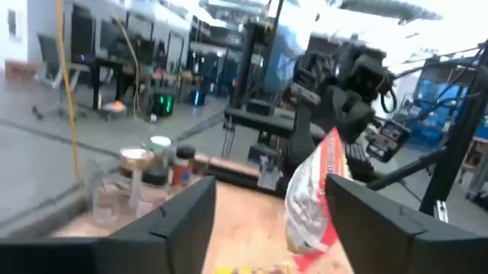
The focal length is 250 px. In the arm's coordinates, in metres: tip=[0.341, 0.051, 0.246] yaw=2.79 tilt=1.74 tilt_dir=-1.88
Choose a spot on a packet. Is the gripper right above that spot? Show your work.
Packet: pixel (312, 199)
Going straight down, the gripper lands: below the picture
Gap right in the picture ~ 0.024 m
Gap up in the picture ~ 0.007 m
Picture right, in the arm's axes = (cos(yaw), sin(yaw)) = (cos(2.79), sin(2.79)) = (-0.939, 0.344)
Picture up, in the arm's axes = (-sin(yaw), cos(yaw)) = (-0.344, -0.939)
Move = gap right * picture right + gap up * picture up = 0.024 * (-0.939, 0.344) + 0.007 * (-0.344, -0.939) = (-0.025, 0.002) m
Goal = tip + move = (0.341, 0.051) + (-0.025, 0.002) = (0.316, 0.053) m
Distance to move = sqrt((-0.025)**2 + 0.002**2) = 0.025 m
Lined up (within 0.02 m)? 0.025 >= 0.02, so no
